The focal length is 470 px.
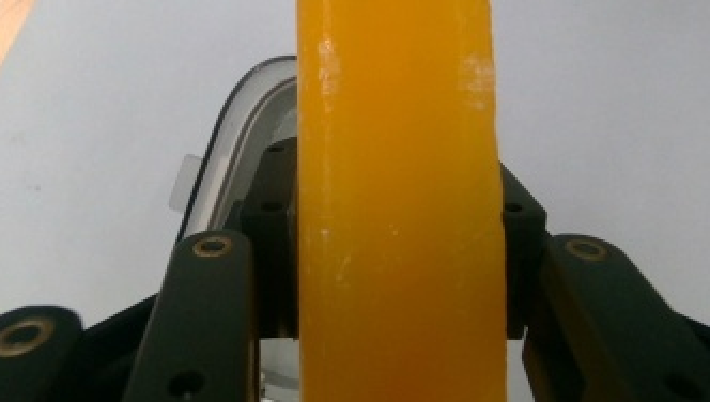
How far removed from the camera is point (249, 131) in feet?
0.64

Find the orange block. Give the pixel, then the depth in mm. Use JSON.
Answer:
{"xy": [400, 197], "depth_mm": 75}

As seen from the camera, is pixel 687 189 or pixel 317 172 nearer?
pixel 317 172

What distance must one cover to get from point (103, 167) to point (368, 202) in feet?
0.67

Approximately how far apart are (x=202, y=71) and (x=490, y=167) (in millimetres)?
198

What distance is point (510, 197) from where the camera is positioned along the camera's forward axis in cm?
8.9

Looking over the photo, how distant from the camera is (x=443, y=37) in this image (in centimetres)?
7.7

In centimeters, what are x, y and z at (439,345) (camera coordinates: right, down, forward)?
(1.3, 2.3, 7.4)

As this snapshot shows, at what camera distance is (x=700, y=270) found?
0.21m

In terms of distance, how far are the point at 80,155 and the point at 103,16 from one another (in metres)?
0.08

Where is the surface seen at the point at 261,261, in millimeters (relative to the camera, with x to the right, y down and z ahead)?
(-17, 11, 84)

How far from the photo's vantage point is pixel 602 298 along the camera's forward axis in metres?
0.07

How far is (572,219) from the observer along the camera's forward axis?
0.697 ft

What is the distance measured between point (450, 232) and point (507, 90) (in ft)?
0.56

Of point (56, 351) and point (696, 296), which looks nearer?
point (56, 351)

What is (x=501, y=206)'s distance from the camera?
7.8 cm

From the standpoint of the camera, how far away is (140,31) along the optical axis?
9.56 inches

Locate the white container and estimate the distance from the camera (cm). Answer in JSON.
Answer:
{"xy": [238, 133], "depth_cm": 19.4}

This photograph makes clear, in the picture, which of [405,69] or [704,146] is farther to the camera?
[704,146]
